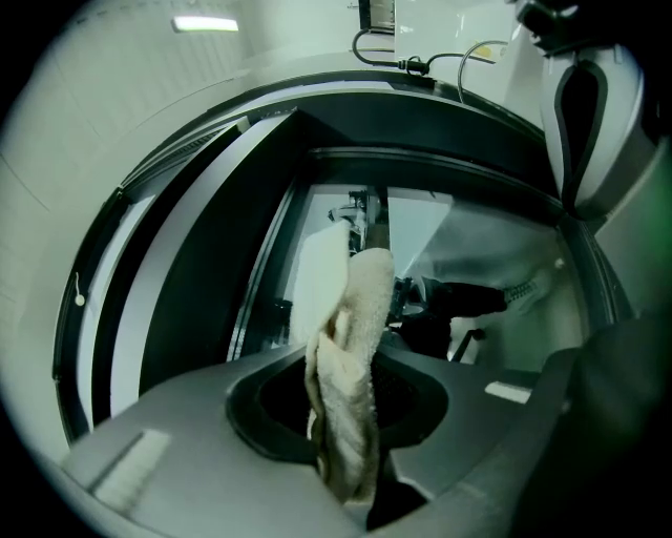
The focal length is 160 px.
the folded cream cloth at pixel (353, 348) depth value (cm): 7
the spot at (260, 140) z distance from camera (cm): 14
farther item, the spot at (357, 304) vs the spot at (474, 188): spot at (474, 188)
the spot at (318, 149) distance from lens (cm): 26
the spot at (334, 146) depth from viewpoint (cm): 26
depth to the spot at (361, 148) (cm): 25
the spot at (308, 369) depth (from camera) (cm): 7
